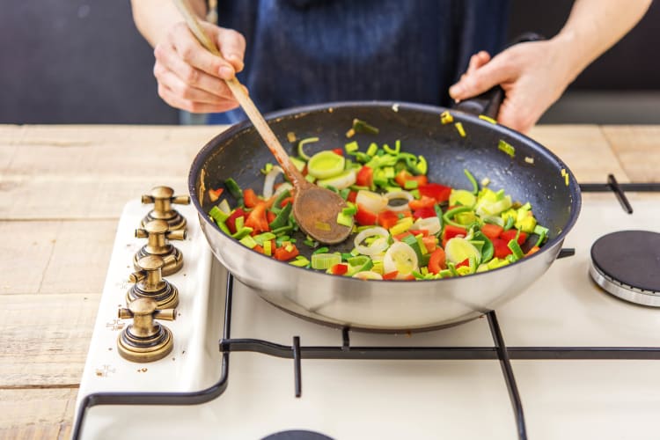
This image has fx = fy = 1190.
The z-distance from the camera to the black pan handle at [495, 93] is 103.1cm.
